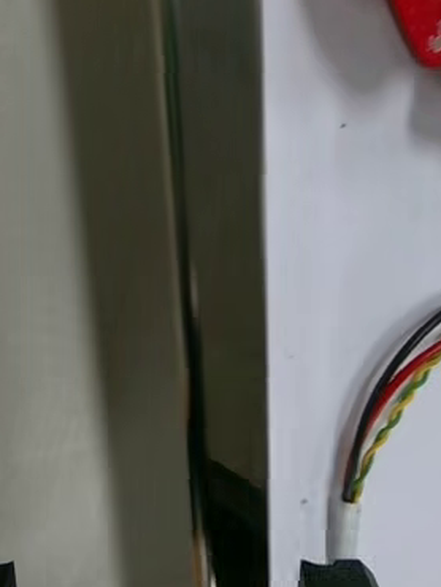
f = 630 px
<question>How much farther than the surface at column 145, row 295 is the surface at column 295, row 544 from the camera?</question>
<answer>3.6 cm.</answer>
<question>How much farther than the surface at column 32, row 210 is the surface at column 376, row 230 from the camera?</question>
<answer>3.1 cm.</answer>
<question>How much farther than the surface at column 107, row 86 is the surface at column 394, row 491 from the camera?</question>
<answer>6.3 cm.</answer>
